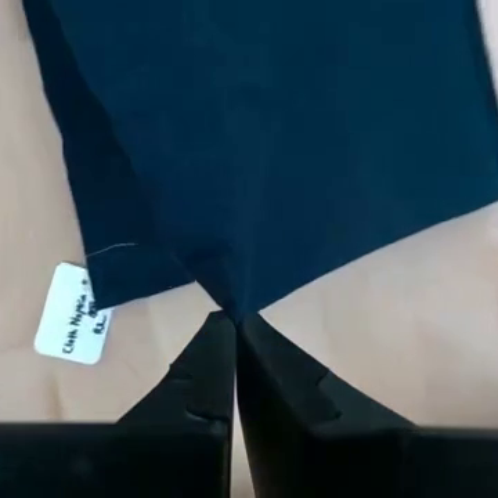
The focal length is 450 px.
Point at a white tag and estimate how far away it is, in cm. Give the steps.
Pixel: (72, 313)
Endpoints: (65, 359), (88, 270)
Apparent size = sqrt((88 - 65)**2 + (359 - 270)**2) = 92 px
Actual size ~ 5.1 cm
Distance from the camera = focal length * actual size / apparent size = 450 * 5.1 / 92 = 24.9 cm
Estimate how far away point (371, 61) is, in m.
0.226
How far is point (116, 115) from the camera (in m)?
0.229
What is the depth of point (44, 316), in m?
0.242
